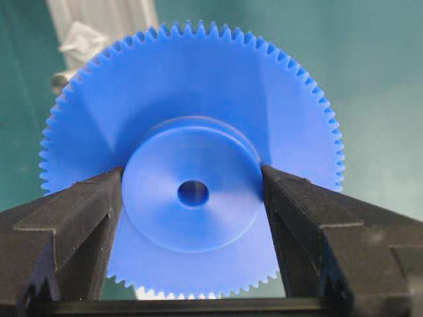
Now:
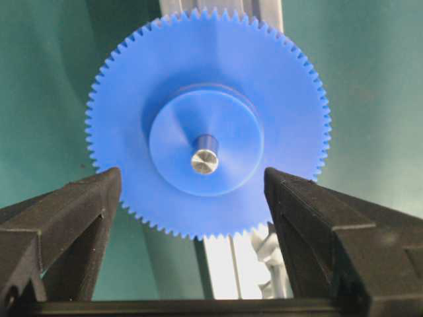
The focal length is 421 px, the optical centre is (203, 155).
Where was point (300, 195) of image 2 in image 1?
on the gripper
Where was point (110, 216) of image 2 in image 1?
on the gripper
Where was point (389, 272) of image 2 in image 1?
on the gripper
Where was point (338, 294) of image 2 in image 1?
on the gripper
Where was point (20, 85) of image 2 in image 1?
out of view
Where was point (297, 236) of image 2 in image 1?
on the gripper
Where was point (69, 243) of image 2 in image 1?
on the gripper
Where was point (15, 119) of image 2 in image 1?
out of view
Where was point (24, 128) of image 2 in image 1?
out of view
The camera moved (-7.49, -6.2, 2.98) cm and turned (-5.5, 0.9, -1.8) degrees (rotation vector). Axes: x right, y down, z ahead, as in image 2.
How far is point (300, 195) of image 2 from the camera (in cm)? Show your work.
Match in image 1: it moves with the camera, so can't triangulate
Depth: about 12.4 cm
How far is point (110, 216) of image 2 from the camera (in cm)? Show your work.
Match in image 1: it moves with the camera, so can't triangulate
Depth: about 15.3 cm
